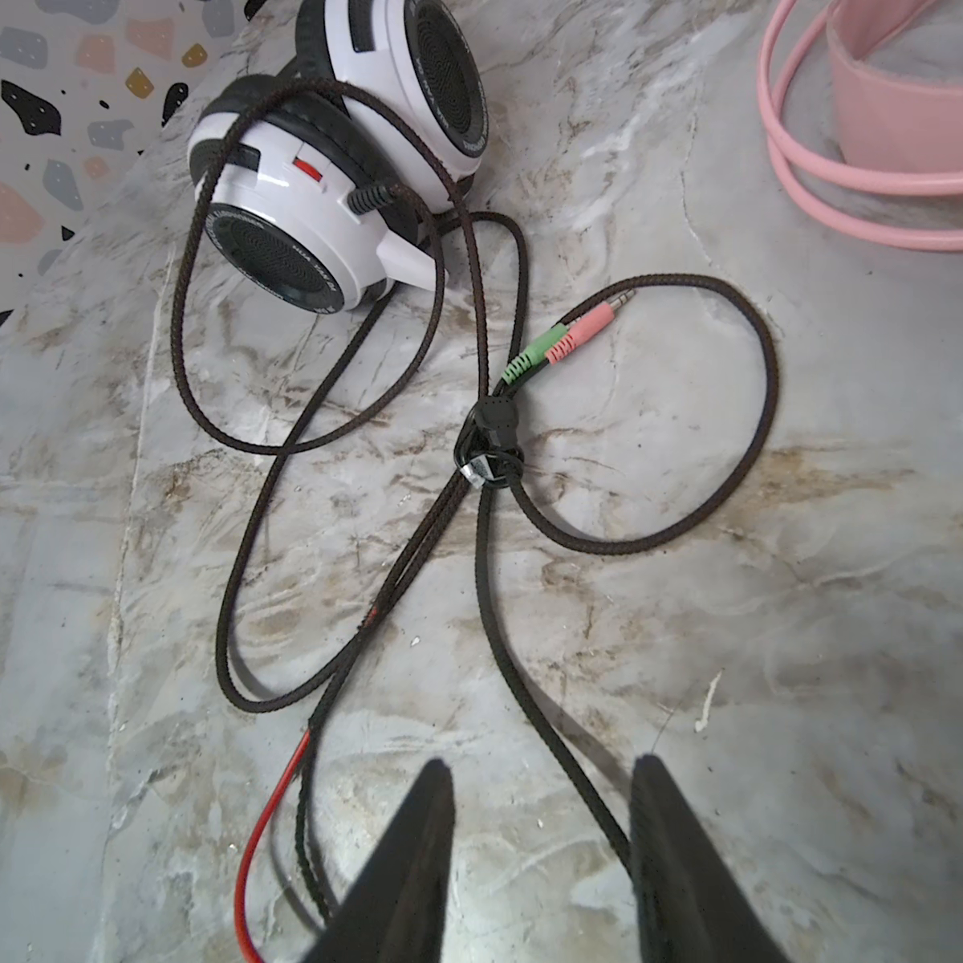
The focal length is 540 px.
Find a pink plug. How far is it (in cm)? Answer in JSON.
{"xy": [604, 312], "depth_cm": 23.1}
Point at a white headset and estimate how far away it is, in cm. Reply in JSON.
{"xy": [321, 255], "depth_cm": 23.2}
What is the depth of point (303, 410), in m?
0.280
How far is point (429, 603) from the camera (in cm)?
21.6
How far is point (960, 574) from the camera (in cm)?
15.8
